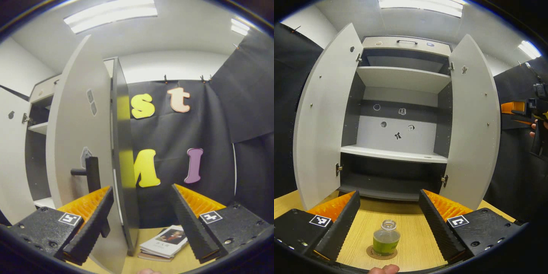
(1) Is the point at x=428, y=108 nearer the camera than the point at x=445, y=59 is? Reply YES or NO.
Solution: NO
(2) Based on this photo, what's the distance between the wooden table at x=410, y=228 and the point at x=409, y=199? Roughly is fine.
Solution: about 0.15 metres
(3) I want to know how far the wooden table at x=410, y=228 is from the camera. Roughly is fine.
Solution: about 0.35 metres
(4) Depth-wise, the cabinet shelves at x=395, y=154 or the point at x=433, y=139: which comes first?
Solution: the cabinet shelves at x=395, y=154
